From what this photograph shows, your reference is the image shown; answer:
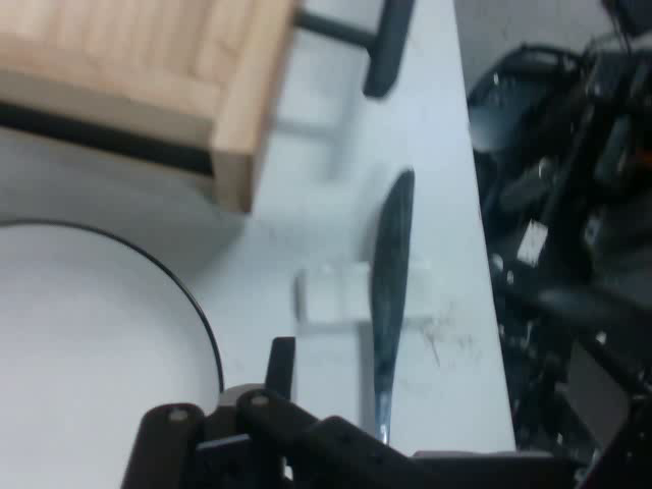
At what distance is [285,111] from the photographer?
34.1 cm

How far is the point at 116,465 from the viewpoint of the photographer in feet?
0.926

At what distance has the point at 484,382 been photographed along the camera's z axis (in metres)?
0.318

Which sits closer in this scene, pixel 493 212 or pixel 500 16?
pixel 493 212

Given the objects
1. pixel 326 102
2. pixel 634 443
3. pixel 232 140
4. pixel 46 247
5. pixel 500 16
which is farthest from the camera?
pixel 500 16

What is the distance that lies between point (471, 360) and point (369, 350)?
0.175 ft

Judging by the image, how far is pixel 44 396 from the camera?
0.287 meters

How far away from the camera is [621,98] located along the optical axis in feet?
2.177

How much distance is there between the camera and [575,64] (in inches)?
32.87

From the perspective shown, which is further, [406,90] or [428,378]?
[406,90]

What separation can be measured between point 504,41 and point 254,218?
857 mm

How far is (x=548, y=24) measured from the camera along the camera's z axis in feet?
3.479

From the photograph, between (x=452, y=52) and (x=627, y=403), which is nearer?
(x=627, y=403)

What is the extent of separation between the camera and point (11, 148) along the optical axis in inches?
12.60

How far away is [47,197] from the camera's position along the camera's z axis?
31.6 centimetres

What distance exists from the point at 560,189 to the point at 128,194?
46.2cm

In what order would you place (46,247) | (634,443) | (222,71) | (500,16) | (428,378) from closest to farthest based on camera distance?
(634,443) → (222,71) → (46,247) → (428,378) → (500,16)

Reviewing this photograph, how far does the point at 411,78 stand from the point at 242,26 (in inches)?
5.06

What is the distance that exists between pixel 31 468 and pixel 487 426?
0.710 feet

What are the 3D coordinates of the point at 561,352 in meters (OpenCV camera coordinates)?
(0.243, 0.113, 0.642)

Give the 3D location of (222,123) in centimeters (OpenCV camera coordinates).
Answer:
(-3.7, -4.3, 22.0)

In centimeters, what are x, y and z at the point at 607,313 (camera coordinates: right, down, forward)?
(29.6, 7.3, 65.6)

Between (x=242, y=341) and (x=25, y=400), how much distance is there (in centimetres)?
10.1
